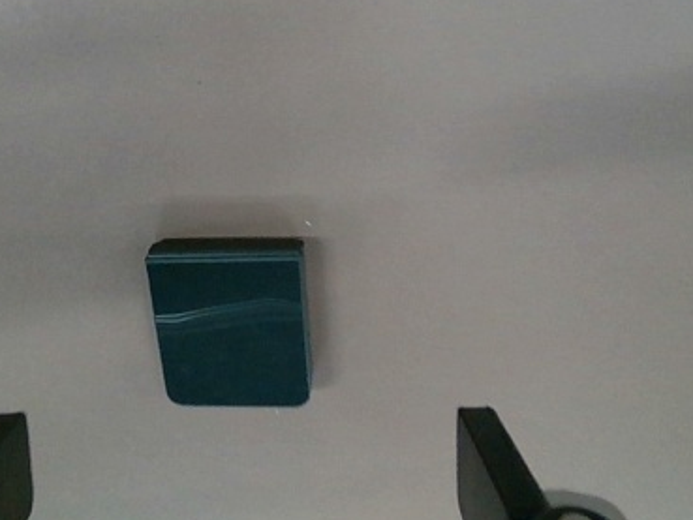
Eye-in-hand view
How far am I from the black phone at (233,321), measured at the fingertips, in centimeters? about 16.9 centimeters
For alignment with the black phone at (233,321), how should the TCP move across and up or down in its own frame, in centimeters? 1.4 centimeters left; 3.4 centimeters down
